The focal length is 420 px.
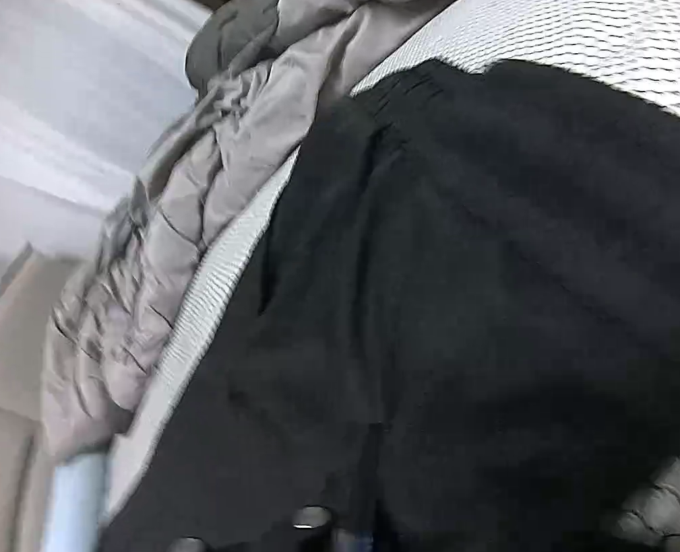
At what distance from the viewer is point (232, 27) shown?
72.6cm

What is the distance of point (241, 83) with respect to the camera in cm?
72.0

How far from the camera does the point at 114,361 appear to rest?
33.28 inches

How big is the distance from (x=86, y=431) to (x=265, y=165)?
918 mm

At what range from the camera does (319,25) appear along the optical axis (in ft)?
1.944

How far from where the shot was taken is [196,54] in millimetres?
833

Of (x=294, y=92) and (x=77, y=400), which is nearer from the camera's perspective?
(x=294, y=92)

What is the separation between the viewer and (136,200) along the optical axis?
940 millimetres

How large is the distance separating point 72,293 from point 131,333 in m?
0.442

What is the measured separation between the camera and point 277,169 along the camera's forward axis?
65.3 cm

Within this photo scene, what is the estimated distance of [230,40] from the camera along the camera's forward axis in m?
0.727

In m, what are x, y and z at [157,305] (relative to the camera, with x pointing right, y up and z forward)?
(-0.390, -0.050, 0.817)

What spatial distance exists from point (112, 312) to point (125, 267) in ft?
0.408

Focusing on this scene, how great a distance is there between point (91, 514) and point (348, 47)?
4.023 feet

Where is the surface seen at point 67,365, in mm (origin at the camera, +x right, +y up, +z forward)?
(-881, -235, 1085)

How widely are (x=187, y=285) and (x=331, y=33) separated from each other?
1.804ft

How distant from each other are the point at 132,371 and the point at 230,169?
46.8 centimetres

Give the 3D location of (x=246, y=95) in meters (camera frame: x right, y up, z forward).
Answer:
(-0.180, 0.328, 0.693)

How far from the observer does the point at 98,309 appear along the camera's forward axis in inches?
40.18

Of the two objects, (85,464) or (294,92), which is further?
(85,464)
